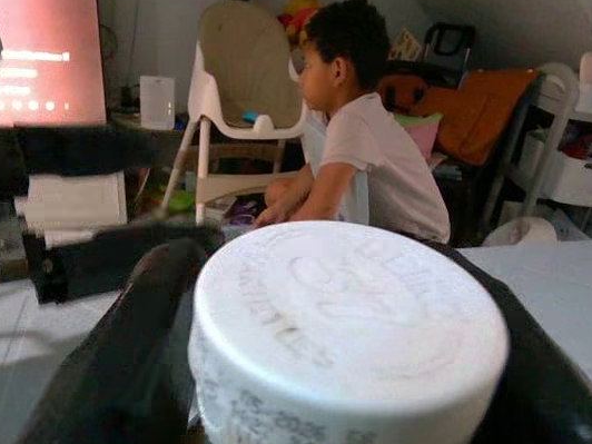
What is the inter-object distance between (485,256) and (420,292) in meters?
0.367

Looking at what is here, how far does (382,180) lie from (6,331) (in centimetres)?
83.7

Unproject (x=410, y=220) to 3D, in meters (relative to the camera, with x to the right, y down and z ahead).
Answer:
(0.261, -0.001, 1.052)

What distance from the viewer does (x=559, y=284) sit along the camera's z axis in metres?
0.370

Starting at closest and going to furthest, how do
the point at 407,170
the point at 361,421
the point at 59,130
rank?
the point at 361,421, the point at 59,130, the point at 407,170

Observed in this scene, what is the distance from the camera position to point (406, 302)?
0.204ft

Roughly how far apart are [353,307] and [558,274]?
388 mm

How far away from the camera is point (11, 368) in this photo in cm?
23.7

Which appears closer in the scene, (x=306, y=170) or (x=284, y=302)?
(x=284, y=302)

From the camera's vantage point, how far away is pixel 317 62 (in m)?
0.974

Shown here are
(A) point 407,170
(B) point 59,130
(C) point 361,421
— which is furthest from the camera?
(A) point 407,170

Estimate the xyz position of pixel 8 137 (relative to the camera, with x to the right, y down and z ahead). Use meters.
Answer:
(-0.103, -0.030, 0.157)

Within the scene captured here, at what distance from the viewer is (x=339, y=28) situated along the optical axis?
0.944m

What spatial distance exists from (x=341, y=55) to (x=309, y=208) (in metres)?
0.334

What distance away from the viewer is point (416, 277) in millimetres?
66

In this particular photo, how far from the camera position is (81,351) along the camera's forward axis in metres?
0.061

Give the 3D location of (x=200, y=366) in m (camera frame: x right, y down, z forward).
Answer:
(-0.013, 0.019, 0.059)

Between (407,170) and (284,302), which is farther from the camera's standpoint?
(407,170)

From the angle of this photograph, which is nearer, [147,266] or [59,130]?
[147,266]

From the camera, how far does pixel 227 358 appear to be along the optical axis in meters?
0.054

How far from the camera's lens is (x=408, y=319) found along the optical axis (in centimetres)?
6.0
